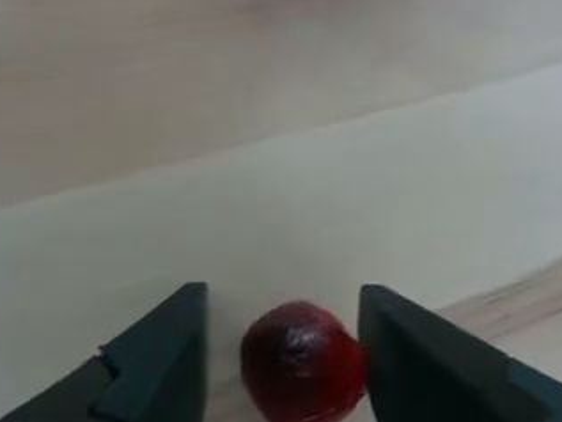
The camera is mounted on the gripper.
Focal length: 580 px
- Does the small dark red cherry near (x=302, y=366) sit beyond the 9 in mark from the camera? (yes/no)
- No.
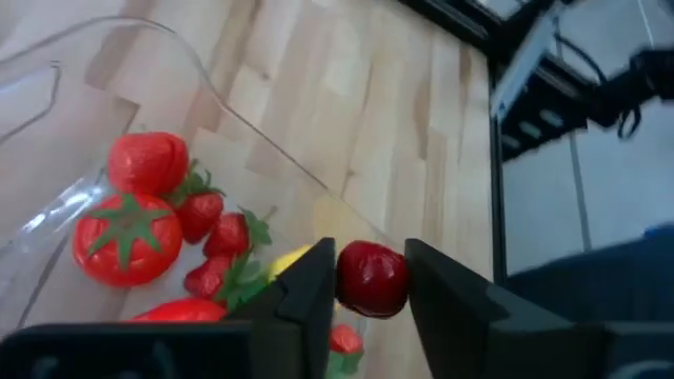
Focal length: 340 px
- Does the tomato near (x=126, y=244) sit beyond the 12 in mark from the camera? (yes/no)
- No.
